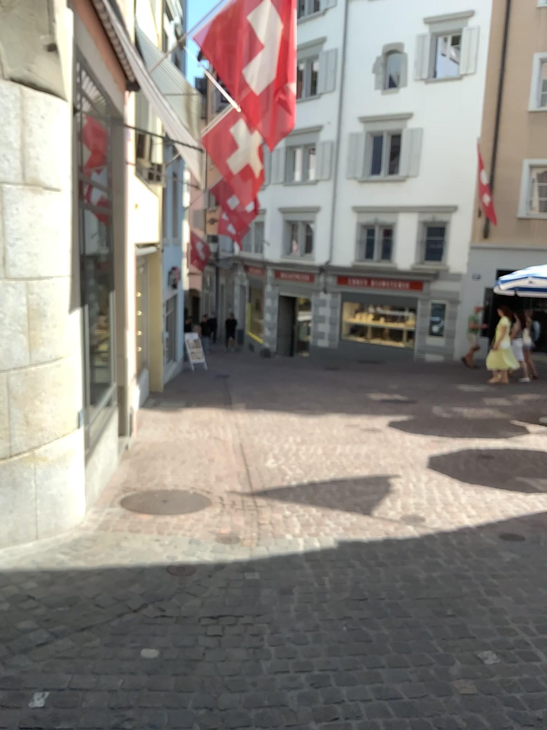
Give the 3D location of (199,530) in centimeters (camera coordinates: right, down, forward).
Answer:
(-51, 113, 415)

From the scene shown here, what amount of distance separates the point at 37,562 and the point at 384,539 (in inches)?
85.5

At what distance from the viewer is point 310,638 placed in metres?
2.80

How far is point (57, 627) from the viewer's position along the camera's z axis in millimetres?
2805

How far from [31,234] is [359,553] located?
2739 mm

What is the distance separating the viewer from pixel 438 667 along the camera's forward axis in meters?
2.58

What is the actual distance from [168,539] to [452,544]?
185 centimetres

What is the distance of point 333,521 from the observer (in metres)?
4.42

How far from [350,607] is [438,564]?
820mm

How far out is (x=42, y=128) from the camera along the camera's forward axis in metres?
3.44

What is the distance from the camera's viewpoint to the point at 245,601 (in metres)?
3.16

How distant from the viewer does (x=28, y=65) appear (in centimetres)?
328

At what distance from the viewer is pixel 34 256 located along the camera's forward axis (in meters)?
3.55

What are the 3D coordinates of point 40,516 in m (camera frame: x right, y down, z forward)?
(-1.43, 0.93, 3.74)

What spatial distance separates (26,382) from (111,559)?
1.14 m

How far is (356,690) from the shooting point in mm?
2424

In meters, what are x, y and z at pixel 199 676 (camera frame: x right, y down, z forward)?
(-0.31, 1.27, 2.50)

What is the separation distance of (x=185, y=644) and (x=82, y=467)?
186 centimetres
